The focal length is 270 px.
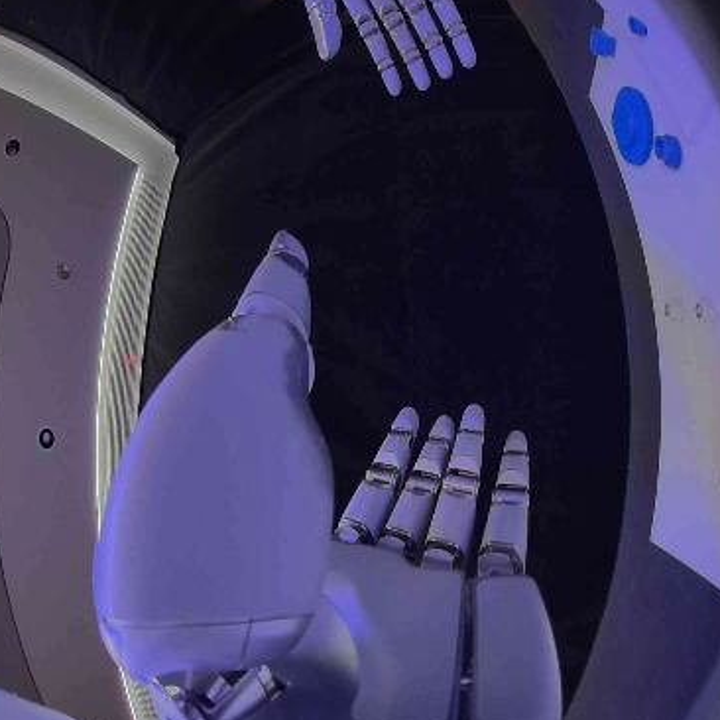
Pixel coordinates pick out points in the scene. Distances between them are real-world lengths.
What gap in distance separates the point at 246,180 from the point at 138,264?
27.90 inches

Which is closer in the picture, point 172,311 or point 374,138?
point 374,138

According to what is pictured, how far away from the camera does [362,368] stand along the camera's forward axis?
60.1 cm

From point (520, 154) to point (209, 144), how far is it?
126.5 cm

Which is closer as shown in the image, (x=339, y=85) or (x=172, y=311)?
(x=339, y=85)

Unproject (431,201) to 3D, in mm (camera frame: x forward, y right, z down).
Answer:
(586, 173, -297)

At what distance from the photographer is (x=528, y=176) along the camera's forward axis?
0.508 m

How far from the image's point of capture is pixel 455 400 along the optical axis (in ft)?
1.704

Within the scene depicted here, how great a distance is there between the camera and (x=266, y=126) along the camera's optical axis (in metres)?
0.842

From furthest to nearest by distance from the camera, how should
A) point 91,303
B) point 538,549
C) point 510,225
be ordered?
point 91,303, point 510,225, point 538,549

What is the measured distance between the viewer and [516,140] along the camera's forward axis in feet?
1.712

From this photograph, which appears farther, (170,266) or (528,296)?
(170,266)

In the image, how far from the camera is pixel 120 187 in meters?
0.907

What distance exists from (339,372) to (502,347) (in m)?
0.358

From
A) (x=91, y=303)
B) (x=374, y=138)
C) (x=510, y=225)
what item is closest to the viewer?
(x=510, y=225)

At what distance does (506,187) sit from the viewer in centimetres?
52.5

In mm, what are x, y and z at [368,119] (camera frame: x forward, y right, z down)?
(672, 42, -563)

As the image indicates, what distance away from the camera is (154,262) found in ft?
3.502

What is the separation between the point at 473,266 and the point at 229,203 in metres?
0.849

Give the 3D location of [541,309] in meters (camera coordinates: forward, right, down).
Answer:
(0.473, 0.367, -0.085)

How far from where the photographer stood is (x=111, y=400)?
881 mm

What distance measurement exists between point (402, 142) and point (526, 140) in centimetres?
31.6

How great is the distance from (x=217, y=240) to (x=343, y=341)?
624 millimetres
